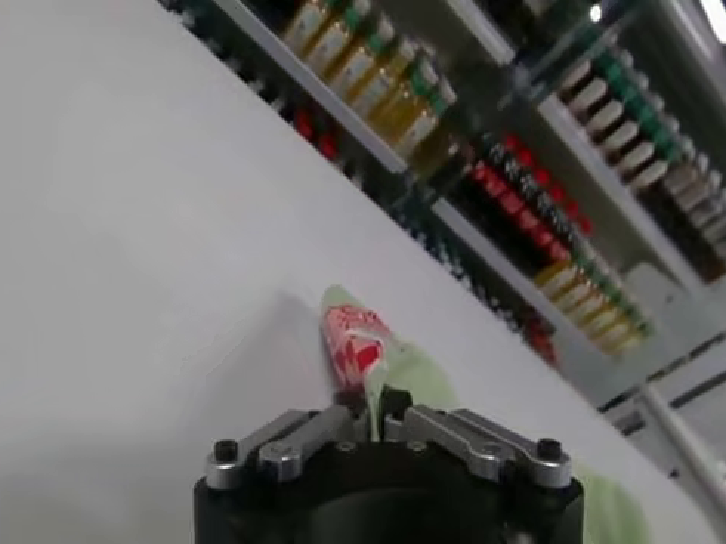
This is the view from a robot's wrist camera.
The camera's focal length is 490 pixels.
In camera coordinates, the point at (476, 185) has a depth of 1324 millimeters.
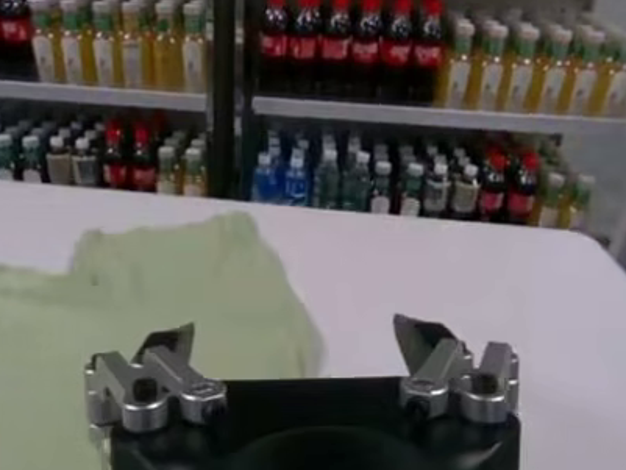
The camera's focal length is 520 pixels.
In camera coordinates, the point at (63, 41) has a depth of 1181 millimeters.
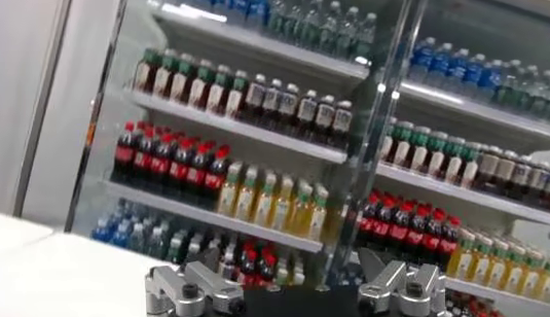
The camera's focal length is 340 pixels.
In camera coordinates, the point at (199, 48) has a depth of 1636 millimeters.
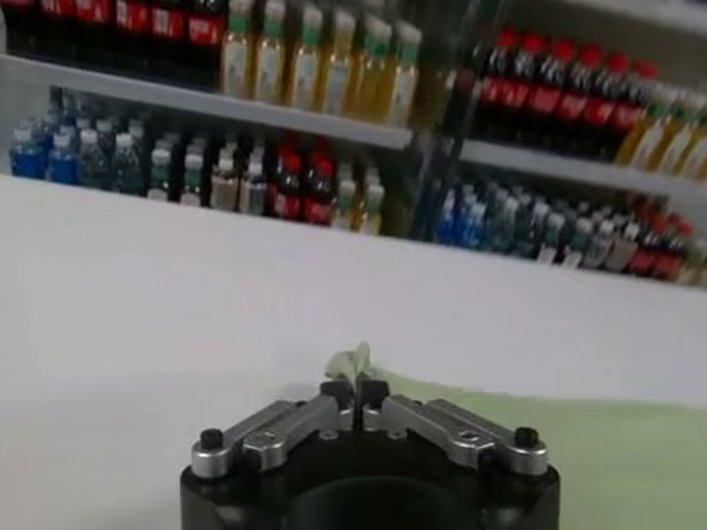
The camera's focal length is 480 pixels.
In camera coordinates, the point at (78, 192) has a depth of 350 millimeters.
